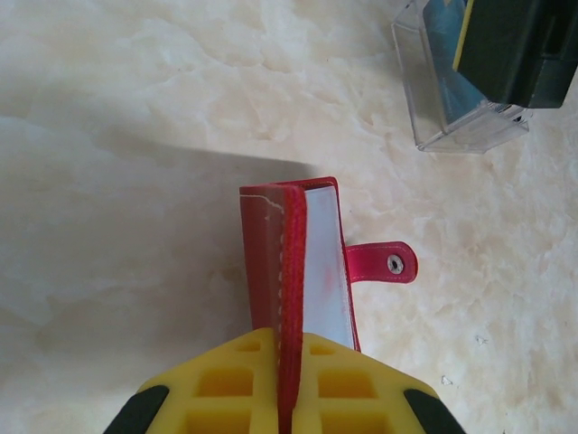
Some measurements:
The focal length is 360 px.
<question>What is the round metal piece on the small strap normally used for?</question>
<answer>Snapping the flap shut</answer>
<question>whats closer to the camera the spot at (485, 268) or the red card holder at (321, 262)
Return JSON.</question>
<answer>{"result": "red card holder at (321, 262)"}</answer>
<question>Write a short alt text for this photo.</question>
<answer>Yellow gripper fingers hold the cover of a small red case open above a pale marbled surface.</answer>
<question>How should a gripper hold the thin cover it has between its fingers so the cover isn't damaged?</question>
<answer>Gently, without bending or creasing it</answer>
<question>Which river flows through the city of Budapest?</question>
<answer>The Danube flows through Budapest.</answer>
